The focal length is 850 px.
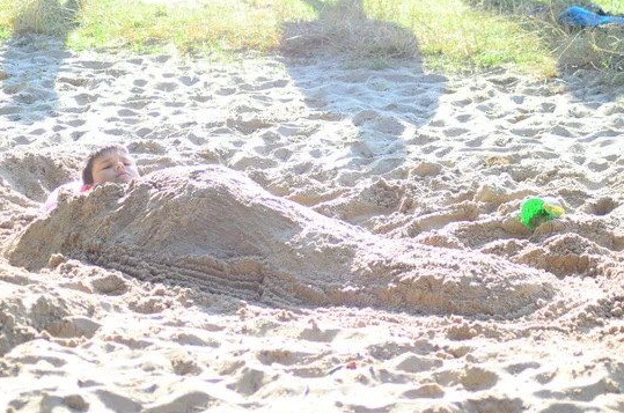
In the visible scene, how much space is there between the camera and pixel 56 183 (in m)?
5.22

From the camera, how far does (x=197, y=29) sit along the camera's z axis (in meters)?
8.42

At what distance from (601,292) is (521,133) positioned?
259 cm

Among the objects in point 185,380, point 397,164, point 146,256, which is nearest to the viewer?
point 185,380

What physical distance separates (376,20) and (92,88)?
299 centimetres

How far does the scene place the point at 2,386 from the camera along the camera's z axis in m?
2.39

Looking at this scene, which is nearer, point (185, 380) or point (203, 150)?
point (185, 380)

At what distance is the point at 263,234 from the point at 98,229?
75 cm

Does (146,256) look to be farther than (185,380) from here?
Yes

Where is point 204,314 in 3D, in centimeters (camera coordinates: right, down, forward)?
(-40, 40, 320)

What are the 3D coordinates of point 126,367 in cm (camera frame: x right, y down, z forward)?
(-57, 49, 263)

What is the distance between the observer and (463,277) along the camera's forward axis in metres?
3.36

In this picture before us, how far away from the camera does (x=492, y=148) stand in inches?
219

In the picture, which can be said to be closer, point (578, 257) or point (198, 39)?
point (578, 257)

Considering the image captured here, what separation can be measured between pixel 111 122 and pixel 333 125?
1646mm

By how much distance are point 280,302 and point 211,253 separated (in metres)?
0.40

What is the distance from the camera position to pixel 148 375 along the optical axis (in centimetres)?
258

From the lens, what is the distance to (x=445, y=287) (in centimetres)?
333

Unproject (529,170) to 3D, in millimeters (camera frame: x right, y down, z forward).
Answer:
(1315, -217, 5161)

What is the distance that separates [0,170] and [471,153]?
2.91 m

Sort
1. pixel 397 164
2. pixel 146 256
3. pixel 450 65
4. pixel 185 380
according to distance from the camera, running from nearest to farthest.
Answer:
pixel 185 380, pixel 146 256, pixel 397 164, pixel 450 65

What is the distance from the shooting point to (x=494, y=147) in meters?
5.58

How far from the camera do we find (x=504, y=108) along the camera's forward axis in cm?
634
